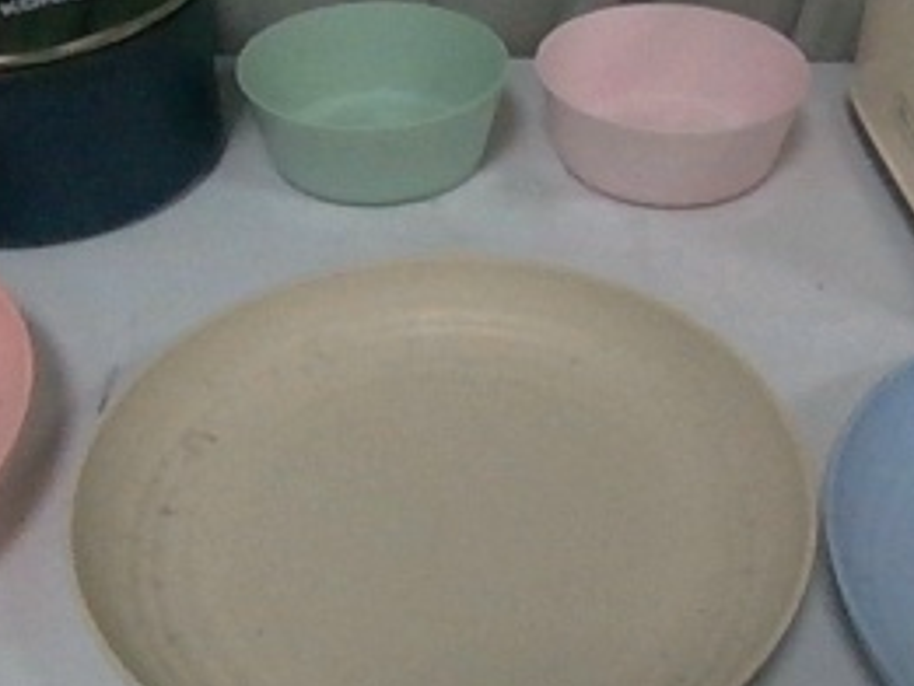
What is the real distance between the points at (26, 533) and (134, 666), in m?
0.076
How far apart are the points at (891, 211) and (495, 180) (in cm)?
17.1
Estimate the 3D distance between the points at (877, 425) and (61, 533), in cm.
26.0
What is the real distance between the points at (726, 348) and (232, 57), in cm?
26.3
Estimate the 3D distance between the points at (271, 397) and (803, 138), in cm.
28.4
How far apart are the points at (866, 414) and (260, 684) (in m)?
0.210
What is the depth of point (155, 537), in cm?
42.5
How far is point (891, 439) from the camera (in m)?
0.450
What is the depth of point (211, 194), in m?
0.598
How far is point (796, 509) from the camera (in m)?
0.411
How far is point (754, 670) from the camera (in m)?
0.370
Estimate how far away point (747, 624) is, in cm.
38.9
